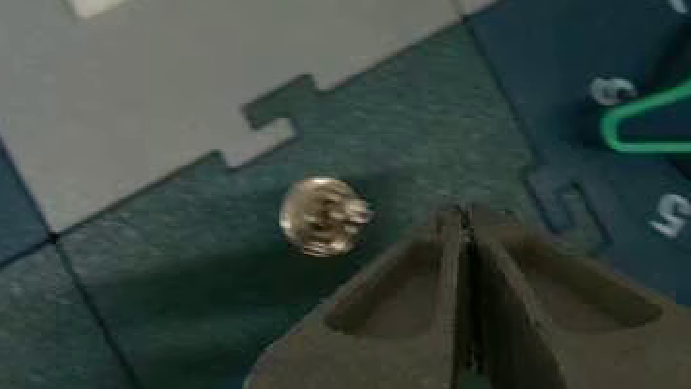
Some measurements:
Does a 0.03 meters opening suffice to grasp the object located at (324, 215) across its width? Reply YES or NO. YES.
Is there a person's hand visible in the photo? No, there is no person's hand in view.
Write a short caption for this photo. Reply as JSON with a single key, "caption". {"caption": "A gripper above interlocking floor tiles with a small shiny round object on a green tile"}
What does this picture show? A gripper's jaws are over a floor of interlocking grey, green and blue tiles, with a small shiny metallic-looking round object lying on a green tile and part of a bright green object at the right edge.
